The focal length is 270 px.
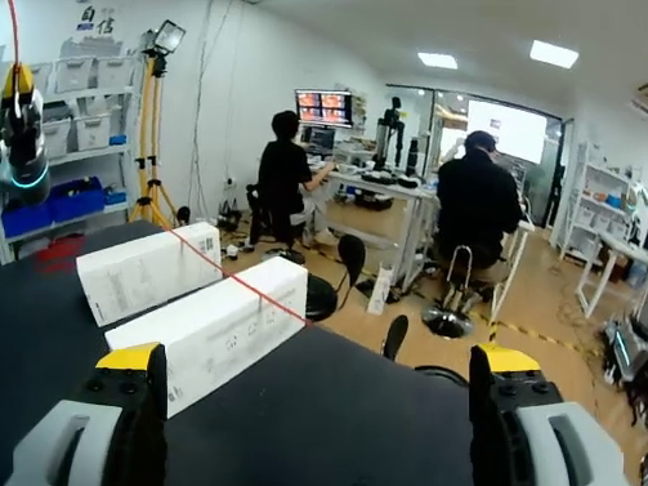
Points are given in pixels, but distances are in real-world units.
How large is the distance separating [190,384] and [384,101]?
21.170ft

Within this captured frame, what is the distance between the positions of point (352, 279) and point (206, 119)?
93.86 inches

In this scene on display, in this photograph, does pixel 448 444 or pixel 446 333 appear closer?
pixel 448 444

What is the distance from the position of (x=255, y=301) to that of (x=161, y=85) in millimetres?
2547

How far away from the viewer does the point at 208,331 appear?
10.37 inches

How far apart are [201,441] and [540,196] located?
6.102 metres

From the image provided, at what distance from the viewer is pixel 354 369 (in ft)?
1.173

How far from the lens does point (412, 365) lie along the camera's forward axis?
130.1cm

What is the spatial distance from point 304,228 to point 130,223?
4.996ft

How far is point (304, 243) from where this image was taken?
244.2 cm

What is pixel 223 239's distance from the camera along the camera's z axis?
2.476 metres

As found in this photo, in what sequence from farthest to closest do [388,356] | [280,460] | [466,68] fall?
1. [466,68]
2. [388,356]
3. [280,460]

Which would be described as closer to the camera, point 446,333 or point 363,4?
point 446,333

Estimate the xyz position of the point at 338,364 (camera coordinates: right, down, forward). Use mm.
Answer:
(21, 174, 364)

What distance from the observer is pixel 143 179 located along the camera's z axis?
5.275 ft

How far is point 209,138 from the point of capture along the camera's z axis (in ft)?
8.290

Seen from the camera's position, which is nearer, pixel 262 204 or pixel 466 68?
pixel 262 204

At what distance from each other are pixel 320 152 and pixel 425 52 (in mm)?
2792

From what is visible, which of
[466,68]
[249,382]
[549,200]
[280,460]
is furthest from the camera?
[549,200]

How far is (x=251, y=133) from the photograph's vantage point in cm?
298.6

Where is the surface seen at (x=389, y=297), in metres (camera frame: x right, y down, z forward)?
(0.465, 0.385, 1.864)

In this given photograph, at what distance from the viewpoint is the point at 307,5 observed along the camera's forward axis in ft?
7.464

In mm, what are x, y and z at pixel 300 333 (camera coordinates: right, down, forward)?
(-37, 144, 417)
